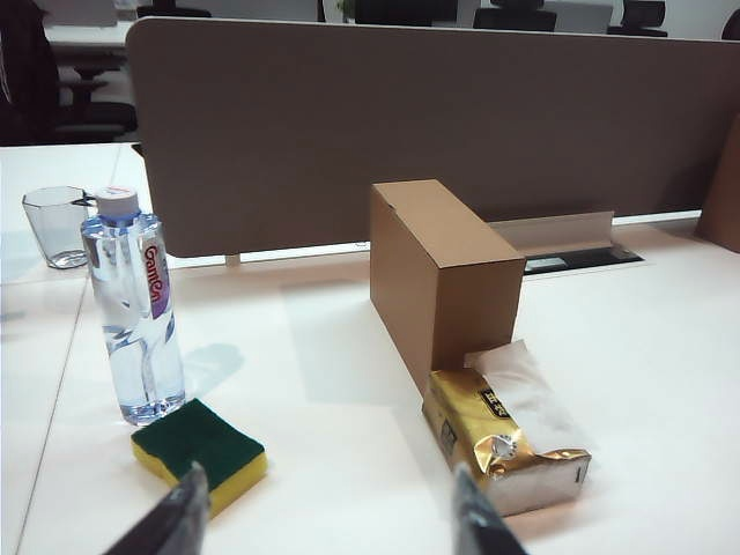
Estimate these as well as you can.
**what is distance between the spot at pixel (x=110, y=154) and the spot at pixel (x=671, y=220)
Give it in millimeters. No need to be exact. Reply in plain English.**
I'd say 1276 mm.

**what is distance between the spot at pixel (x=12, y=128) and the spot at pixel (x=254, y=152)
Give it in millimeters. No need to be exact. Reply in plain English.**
I'd say 2089 mm.

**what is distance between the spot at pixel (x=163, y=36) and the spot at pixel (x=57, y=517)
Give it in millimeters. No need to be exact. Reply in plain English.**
I'd say 521 mm.

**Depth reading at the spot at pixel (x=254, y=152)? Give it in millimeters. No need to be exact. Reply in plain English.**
Its depth is about 735 mm.

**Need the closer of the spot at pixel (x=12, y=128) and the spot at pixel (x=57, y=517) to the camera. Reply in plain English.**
Pretty sure it's the spot at pixel (x=57, y=517).

